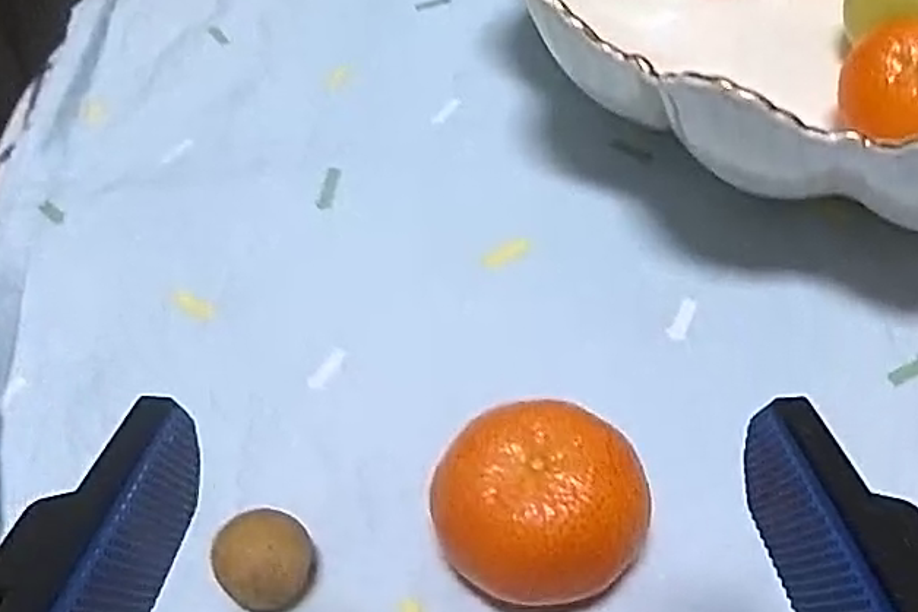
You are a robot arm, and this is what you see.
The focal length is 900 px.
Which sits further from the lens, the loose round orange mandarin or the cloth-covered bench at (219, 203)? The cloth-covered bench.
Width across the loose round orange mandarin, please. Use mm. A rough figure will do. 45 mm.
